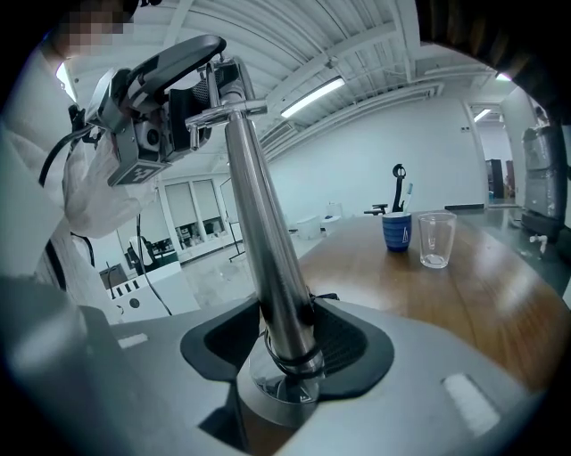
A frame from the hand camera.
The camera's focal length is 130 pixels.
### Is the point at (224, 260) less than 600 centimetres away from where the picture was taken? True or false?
True.

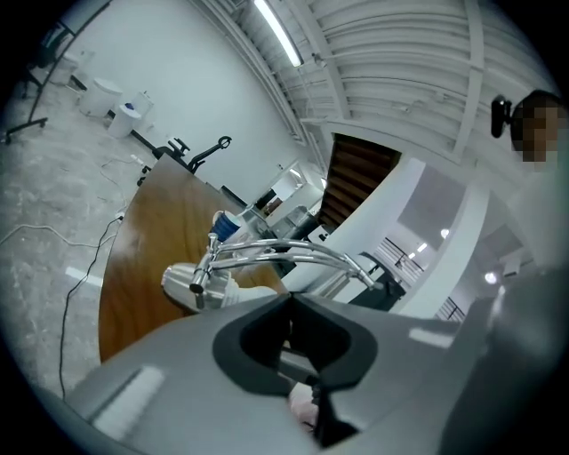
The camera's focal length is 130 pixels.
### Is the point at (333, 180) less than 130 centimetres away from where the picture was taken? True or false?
False.

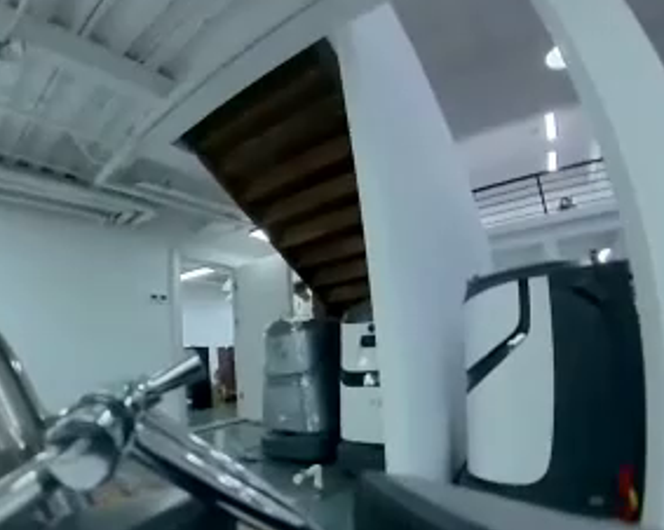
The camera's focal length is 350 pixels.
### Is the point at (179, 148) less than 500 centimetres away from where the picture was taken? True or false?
True.

